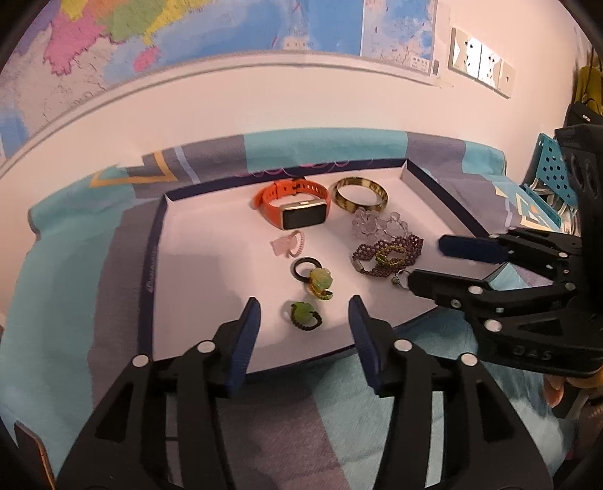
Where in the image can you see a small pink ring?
[288, 245]

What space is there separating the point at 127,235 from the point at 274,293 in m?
0.178

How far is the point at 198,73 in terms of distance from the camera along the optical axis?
0.203 meters

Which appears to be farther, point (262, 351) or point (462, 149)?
point (462, 149)

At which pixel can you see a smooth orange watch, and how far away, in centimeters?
(292, 204), 19.8 centimeters

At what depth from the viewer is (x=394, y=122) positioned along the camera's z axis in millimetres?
318

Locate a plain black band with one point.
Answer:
(304,268)

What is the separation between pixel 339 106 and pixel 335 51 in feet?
0.274

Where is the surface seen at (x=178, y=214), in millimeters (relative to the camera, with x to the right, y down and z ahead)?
(-132, -30, 218)

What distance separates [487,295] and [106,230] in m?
0.352

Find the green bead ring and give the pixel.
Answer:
(304,314)

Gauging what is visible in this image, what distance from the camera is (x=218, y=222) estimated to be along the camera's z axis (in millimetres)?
213

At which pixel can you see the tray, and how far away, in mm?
(196, 287), 164 mm

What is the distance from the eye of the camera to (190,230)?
0.671 feet

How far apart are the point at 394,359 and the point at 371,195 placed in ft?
0.702

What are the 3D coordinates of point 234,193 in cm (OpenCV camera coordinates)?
(-7.2, -5.2, 22.9)

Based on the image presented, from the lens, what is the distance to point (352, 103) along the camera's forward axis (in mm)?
284

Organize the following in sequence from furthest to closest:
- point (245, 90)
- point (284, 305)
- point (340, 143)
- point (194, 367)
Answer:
1. point (340, 143)
2. point (245, 90)
3. point (284, 305)
4. point (194, 367)

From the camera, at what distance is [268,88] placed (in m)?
0.244

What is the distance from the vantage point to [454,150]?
0.361m

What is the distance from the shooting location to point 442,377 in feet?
0.198

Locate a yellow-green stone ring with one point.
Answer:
[320, 281]

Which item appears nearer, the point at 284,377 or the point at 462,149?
the point at 284,377
